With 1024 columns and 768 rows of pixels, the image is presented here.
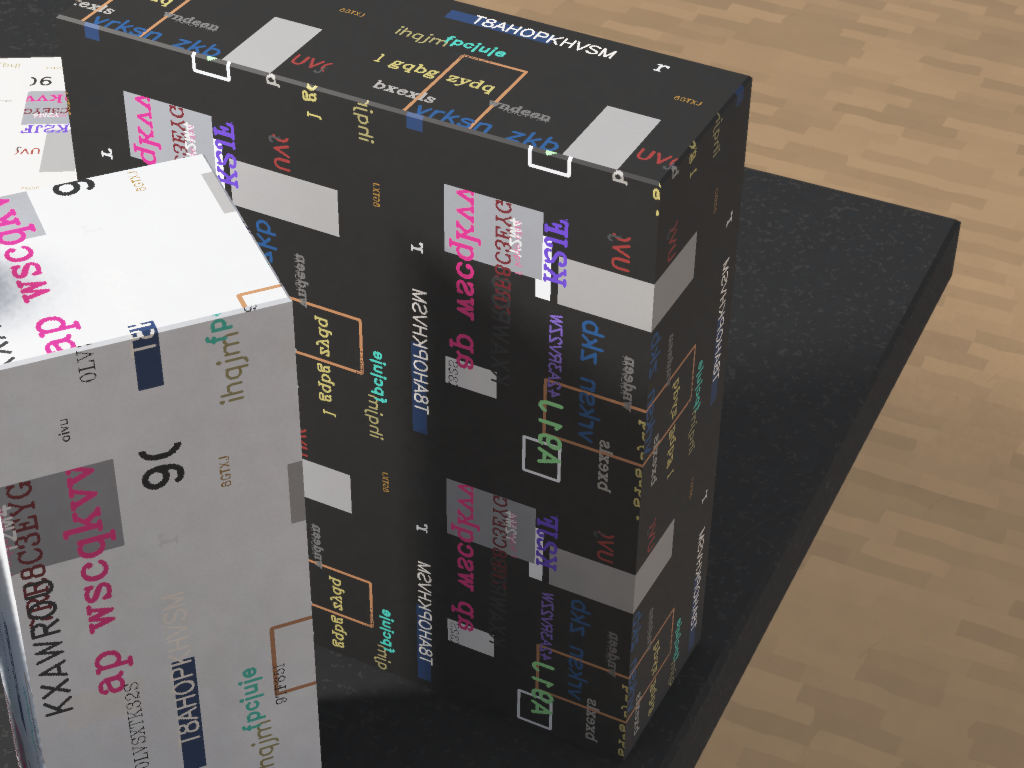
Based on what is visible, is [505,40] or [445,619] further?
[445,619]

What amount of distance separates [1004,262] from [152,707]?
1525 millimetres

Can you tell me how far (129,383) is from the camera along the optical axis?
470 millimetres

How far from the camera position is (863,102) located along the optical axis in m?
2.166

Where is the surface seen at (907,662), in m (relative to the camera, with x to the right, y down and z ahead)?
(0.285, 0.201, 1.545)

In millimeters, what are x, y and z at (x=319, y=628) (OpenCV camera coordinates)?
(-59, 75, 657)

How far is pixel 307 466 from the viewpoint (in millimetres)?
617

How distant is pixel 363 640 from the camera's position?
650 millimetres

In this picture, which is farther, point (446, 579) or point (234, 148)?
point (446, 579)

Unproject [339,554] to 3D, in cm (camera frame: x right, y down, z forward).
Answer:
(-5.1, 5.0, 63.3)

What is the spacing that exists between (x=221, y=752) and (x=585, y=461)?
0.120m

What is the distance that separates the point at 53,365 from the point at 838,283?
16.71 inches

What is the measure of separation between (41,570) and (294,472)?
2.45 inches

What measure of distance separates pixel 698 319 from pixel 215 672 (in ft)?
0.506

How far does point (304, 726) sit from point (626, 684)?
9.9 cm

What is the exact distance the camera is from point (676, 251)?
0.529 metres

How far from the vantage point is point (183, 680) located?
530 mm

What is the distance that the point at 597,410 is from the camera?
1.812 feet

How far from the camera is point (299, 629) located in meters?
0.536

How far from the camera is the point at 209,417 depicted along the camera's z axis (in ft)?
1.590

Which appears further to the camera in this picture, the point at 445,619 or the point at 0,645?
the point at 445,619
